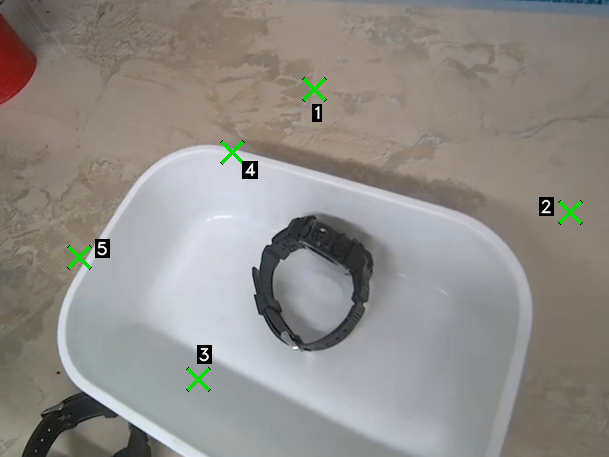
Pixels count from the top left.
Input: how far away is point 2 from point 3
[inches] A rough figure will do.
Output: 11
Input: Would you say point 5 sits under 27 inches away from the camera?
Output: yes
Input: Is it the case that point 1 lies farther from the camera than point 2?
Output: yes
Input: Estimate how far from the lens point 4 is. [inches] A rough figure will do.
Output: 11
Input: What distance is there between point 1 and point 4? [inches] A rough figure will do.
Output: 6
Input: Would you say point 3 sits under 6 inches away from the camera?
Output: no
